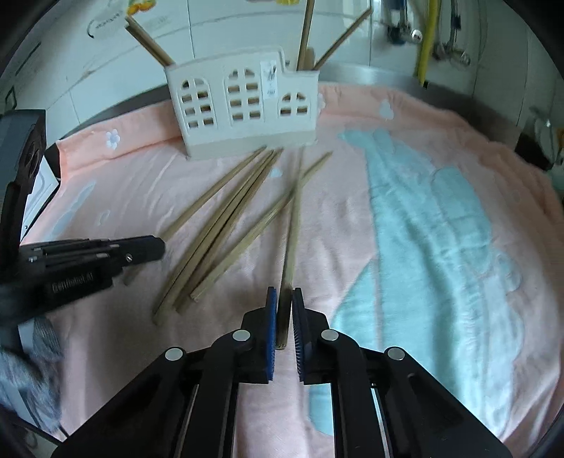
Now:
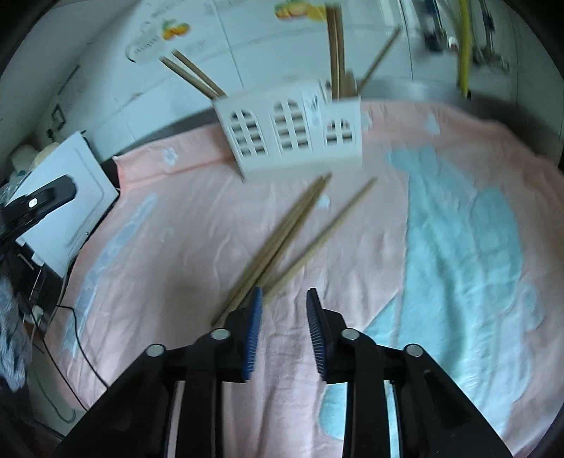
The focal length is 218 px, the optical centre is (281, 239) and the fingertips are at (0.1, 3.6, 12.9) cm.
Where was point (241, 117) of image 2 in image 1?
[193, 85]
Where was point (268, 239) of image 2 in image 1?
[215, 210]
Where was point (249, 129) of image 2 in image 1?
[200, 99]
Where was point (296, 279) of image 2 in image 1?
[252, 250]
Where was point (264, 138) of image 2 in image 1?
[214, 108]
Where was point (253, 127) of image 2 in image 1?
[204, 97]
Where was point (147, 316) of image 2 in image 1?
[82, 310]
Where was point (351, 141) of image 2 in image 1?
[306, 114]
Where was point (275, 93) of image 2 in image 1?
[232, 61]
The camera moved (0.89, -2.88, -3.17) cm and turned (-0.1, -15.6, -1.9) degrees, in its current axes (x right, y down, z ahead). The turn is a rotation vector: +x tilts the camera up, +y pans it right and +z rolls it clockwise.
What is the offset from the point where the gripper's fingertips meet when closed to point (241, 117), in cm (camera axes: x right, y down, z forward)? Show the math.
Match in image 1: (193, 85)
Lens distortion: too large to triangulate
Depth ≈ 25.0 cm
Right of the camera ≈ -5.2 cm
Down from the camera ≈ -16.1 cm
From the fingertips = (right, down, depth) - fingertips = (-5.2, -16.1, 25.0) - (0.1, 3.6, 12.9) = (-5.3, -19.7, 12.1) cm
Between the fingers? no
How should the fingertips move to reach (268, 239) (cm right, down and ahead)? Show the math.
Match in image 1: (215, 210)
Lens distortion: small
Without the rotation = (215, 210) rotated by (0.1, 15.6, 1.9) degrees = (277, 210)
Disparity in y = 210 - 239 = -29 px
Pixels from centre = 210 - 239 = -29 px
Depth = (focal length × move down - pixels from centre × move ahead) / disparity = (218 × (-2.88) - (-29) × (-3.17)) / (-29) = (-627.84 - 91.93) / (-29) = -719.77 / (-29) = 24.8 cm
Right of the camera = (x - centre x) × depth / focal length = (268 - 281) × 24.8 / 218 = -1.5 cm
Down from the camera = (y - centre y) × depth / focal length = (239 - 239) × 24.8 / 218 = 0.0 cm
From the fingertips = (right, down, depth) - fingertips = (-1.5, 0.0, 24.8) - (0.1, 3.6, 12.9) = (-1.6, -3.6, 11.9) cm
Between the fingers? no
